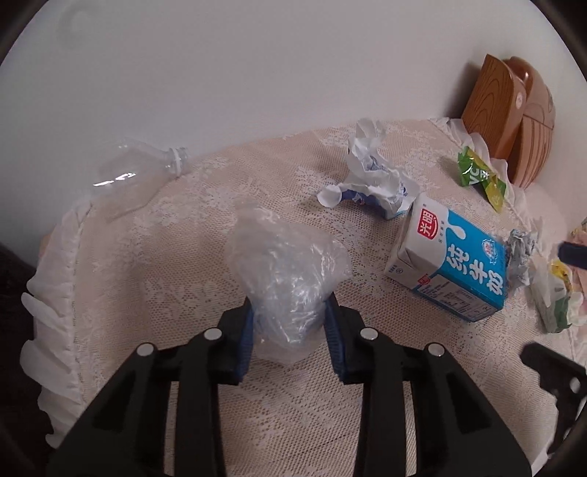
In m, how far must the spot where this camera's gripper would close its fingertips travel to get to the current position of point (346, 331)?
0.054

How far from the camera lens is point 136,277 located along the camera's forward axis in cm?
16.0

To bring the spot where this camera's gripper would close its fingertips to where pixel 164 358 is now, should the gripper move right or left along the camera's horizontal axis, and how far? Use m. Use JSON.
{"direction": "left", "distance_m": 0.046}

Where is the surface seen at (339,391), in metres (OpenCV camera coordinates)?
(0.034, 0.103, 0.125)

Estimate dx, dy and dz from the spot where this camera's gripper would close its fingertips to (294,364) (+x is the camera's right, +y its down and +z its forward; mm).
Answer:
(3, 49, 4)

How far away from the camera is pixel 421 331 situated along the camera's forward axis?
14.5 cm

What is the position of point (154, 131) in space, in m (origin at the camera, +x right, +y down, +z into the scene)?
(-0.139, -0.111, 0.185)

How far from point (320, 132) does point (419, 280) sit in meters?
0.212

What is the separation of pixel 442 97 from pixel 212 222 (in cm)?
43.2

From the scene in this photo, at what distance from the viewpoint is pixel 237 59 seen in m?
0.161

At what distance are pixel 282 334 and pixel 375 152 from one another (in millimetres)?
170

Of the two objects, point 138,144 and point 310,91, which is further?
point 310,91

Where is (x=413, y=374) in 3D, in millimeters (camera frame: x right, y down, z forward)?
(46, 50, 63)

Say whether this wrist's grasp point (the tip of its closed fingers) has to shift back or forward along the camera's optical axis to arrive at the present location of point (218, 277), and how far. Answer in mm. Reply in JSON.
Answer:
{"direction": "forward", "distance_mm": 35}

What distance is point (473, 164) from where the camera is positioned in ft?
0.710

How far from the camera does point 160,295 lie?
15.4 centimetres

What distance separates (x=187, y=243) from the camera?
0.179 meters

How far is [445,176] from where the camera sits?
238 millimetres

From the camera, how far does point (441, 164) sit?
251 mm

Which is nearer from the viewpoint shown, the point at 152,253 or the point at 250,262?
the point at 250,262

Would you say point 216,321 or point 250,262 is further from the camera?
point 216,321

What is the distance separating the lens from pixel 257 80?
0.618 feet

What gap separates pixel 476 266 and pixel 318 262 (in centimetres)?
12.7

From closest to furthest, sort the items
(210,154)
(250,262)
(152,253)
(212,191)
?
(250,262)
(152,253)
(212,191)
(210,154)

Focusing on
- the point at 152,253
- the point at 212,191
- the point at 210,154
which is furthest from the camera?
the point at 210,154

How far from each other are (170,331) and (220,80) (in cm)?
22.5
